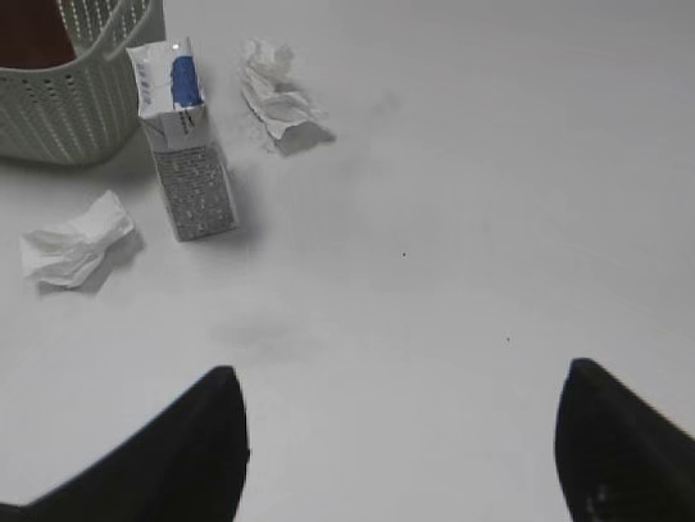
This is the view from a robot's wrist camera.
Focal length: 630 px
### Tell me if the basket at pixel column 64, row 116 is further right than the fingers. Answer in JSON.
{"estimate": false}

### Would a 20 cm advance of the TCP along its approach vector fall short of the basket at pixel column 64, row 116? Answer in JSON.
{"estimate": true}

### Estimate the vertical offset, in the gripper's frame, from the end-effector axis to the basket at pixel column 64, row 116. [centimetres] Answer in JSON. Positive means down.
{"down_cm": -0.4}

